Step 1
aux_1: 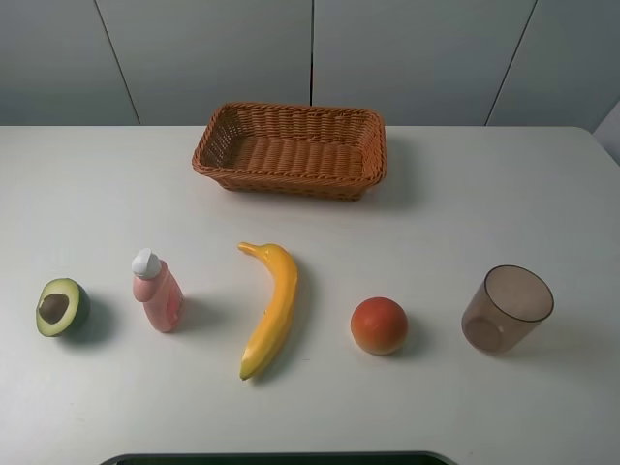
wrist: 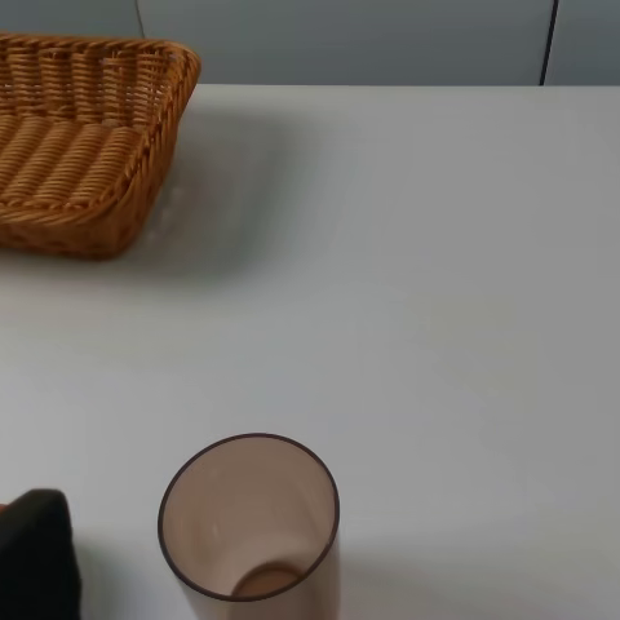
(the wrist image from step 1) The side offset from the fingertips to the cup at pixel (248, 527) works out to 0.048 m left.
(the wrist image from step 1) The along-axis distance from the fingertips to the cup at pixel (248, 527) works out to 0.191 m.
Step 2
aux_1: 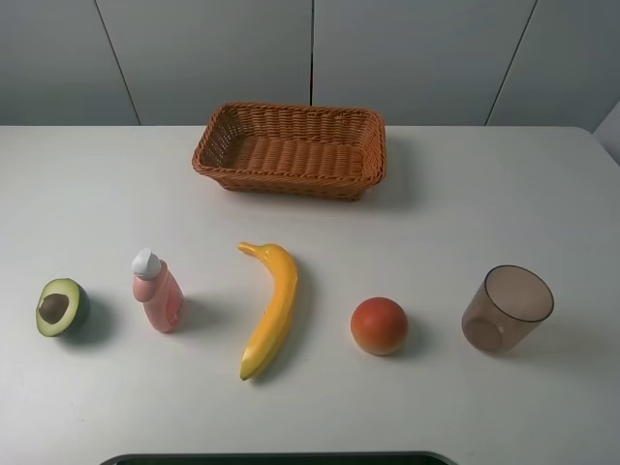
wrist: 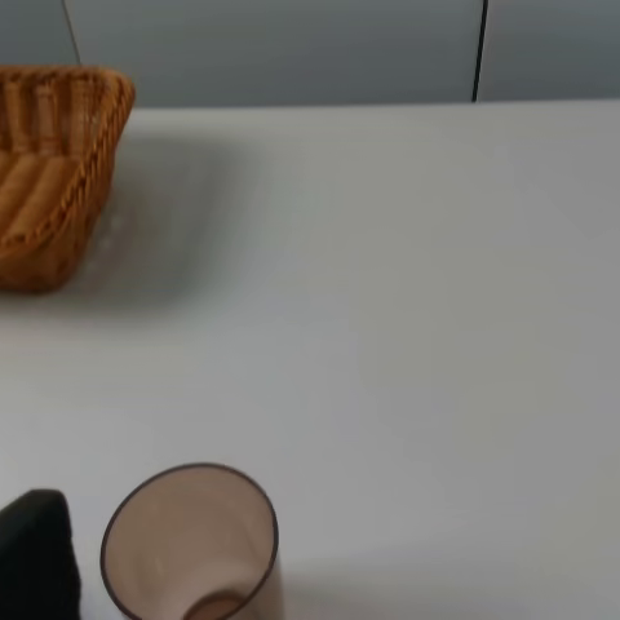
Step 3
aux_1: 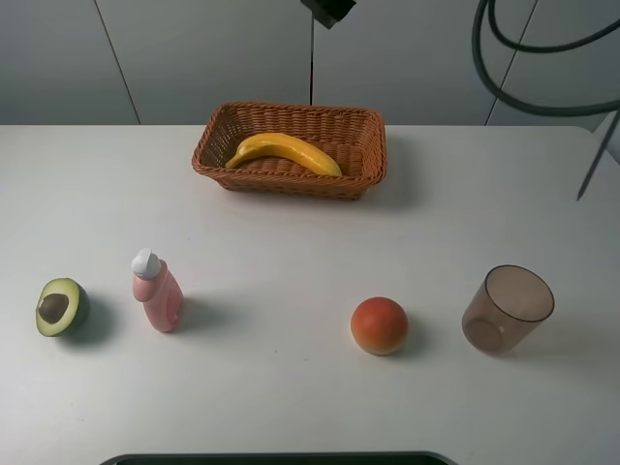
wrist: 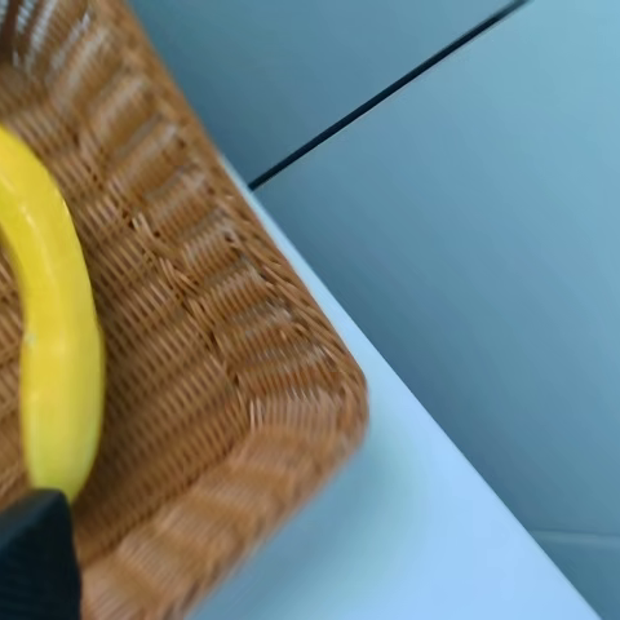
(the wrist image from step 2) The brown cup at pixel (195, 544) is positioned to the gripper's left.
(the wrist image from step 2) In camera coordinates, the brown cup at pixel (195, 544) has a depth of 0.356 m.
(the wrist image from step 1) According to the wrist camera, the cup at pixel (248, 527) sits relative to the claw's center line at 0.150 m down.
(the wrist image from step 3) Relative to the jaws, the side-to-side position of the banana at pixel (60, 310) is 0.133 m left.
